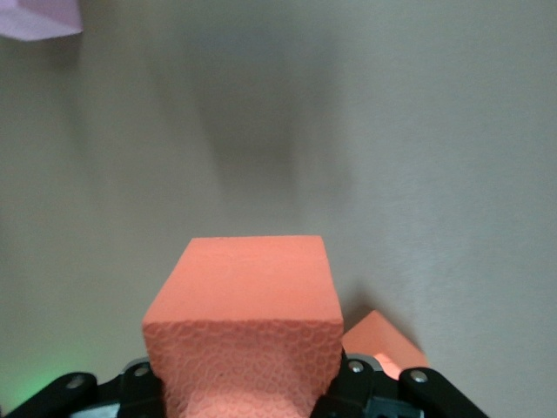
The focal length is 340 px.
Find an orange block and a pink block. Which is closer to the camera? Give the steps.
Orange block: at (242, 324), depth ≈ 9.6 cm
Pink block: at (26, 19), depth ≈ 24.2 cm
Depths: 9.6 < 24.2
Closer: orange block
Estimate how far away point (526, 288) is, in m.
0.264
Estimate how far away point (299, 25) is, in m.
0.251
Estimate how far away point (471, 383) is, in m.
0.293
